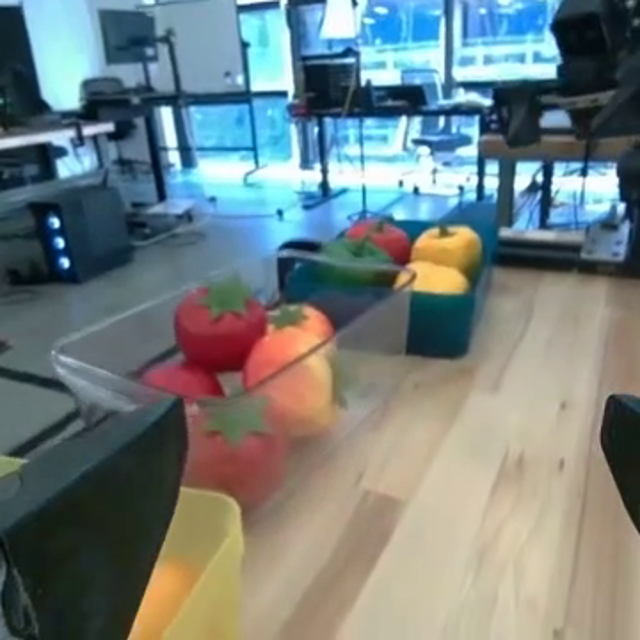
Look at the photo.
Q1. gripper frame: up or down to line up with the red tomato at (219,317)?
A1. down

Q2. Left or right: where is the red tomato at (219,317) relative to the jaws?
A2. left

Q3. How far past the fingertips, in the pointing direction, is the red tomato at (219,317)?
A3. 28.8 cm

